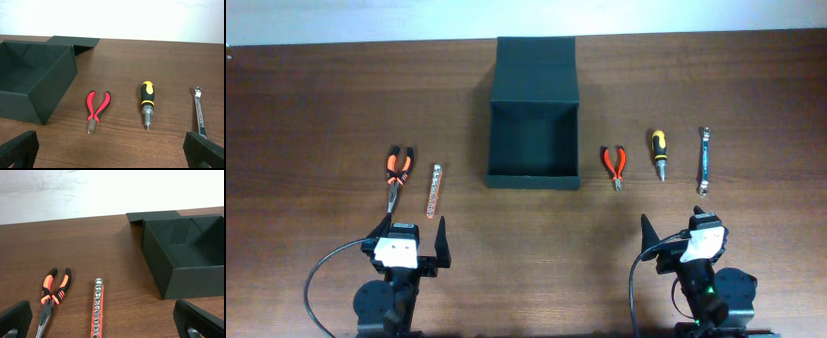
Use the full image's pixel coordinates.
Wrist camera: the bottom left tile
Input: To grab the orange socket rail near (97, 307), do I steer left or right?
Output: left
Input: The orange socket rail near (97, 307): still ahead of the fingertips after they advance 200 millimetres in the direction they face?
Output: No.
